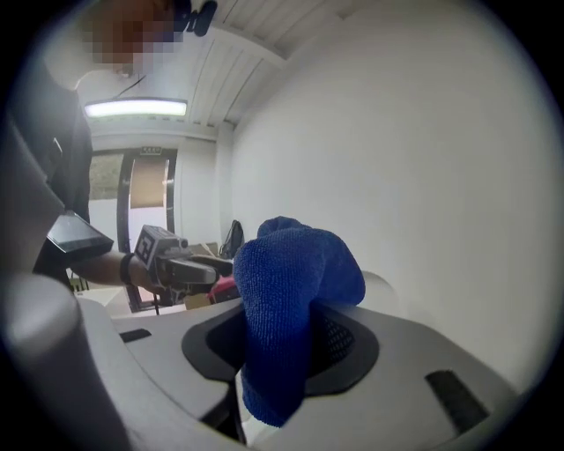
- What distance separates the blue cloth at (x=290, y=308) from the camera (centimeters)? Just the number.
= 7.0
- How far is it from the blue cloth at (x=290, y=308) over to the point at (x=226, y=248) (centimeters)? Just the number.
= 156.7
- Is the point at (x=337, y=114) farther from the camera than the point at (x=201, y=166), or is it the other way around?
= point at (x=201, y=166)
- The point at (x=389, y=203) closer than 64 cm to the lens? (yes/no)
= yes
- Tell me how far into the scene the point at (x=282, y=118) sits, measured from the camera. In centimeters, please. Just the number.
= 77.9
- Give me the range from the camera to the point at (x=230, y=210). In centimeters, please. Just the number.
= 167.8
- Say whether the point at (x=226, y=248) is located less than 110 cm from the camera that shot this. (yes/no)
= no
